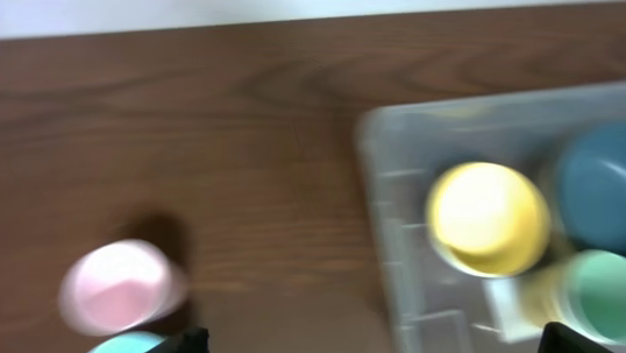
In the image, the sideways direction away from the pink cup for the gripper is right.
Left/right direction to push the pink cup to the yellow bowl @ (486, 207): right.
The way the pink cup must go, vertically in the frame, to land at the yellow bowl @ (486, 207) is up.
